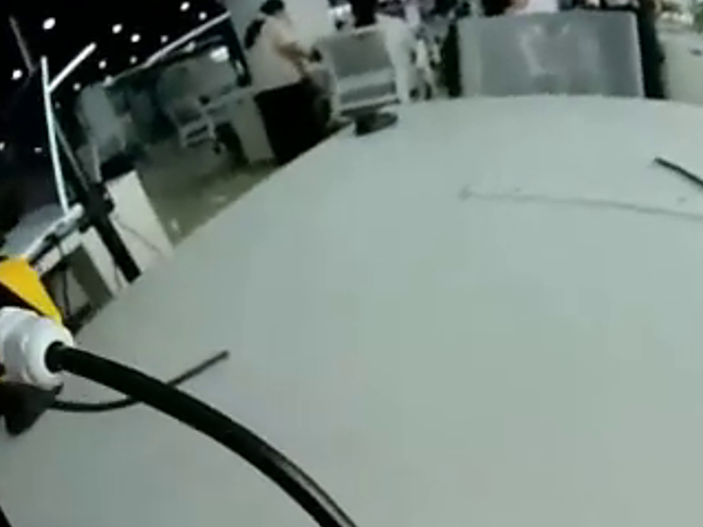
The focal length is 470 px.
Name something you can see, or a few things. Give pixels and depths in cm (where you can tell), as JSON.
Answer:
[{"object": "cable", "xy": [239, 439]}, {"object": "gland", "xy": [27, 351], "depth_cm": 10.2}]

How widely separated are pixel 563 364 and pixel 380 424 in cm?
12.8

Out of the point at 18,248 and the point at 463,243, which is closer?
the point at 463,243

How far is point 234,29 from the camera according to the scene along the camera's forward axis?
4843 mm

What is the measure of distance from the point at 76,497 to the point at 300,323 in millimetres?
254

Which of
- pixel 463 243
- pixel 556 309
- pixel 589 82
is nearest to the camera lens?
pixel 556 309

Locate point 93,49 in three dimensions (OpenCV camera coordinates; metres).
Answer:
(-2.853, -2.570, 4.277)

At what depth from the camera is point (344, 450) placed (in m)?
0.274

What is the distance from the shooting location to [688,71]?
233.4cm

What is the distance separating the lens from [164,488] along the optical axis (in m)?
0.288

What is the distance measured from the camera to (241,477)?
27.8 centimetres

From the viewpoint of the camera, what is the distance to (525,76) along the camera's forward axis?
1.025 m

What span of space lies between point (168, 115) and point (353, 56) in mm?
3004

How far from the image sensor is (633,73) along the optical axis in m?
0.884

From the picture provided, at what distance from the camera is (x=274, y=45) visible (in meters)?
3.261

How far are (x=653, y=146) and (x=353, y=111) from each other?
95.13 inches

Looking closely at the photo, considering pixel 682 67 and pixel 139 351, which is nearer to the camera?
pixel 139 351

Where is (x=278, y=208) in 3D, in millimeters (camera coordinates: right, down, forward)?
(-112, -88, 721)
